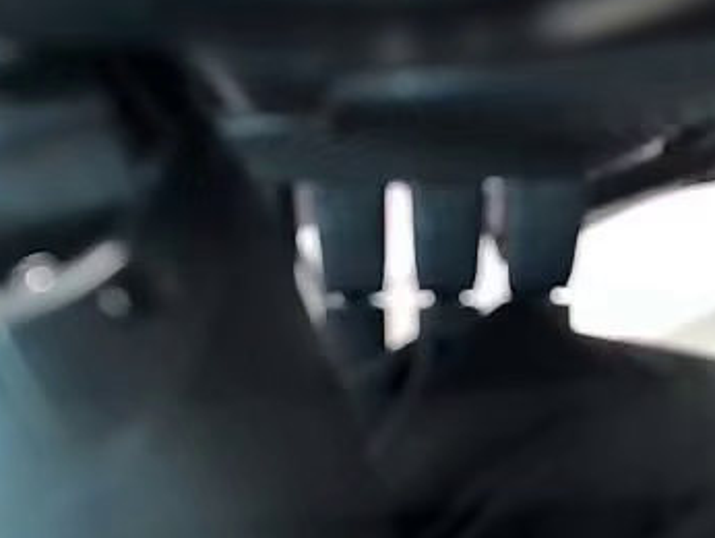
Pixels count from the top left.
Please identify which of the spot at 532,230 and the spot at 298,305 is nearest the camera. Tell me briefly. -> Closer: the spot at 298,305
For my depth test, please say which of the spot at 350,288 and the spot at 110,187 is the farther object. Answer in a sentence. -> The spot at 350,288 is further away.
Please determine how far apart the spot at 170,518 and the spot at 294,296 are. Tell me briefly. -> Close to 1.0 inches.
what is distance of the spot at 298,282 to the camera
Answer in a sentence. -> The camera is 3.0 inches from the spot at 298,282.
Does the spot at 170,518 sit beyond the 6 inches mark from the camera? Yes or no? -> No.
